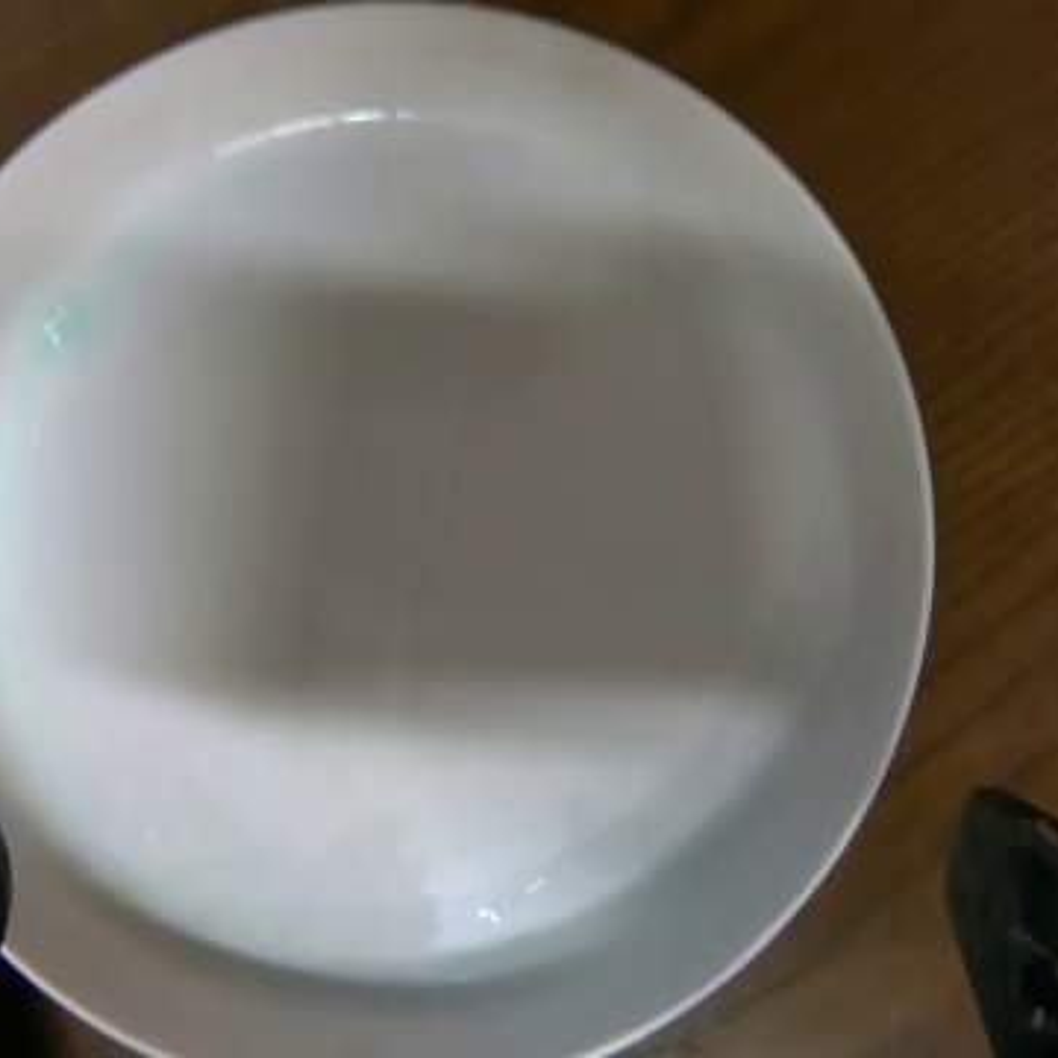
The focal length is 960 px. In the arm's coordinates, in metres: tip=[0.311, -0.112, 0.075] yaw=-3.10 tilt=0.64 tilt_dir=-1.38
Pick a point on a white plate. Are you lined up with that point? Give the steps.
White plate: pixel (386, 527)
Where the gripper would land if it went straight down: (510, 802)
Error right in the image ≈ -0.024 m
Error up in the image ≈ 0.052 m
Image right, in the arm's axes = (cos(yaw), sin(yaw)) = (cos(-3.10), sin(-3.10)) = (-0.999, -0.042)
Image up, in the arm's axes = (-sin(yaw), cos(yaw)) = (0.042, -0.999)
Move = error right × image right + error up × image up = -0.024 × (-0.999, -0.042) + 0.052 × (0.042, -0.999) = (0.026, -0.051) m
Goal = tip + move = (0.311, -0.112) + (0.026, -0.051) = (0.337, -0.163) m
Length of the move = √(0.026² + (-0.051)²) = 0.057 m
Lined up (within 0.02 m)? 0.057 ≥ 0.02, so no
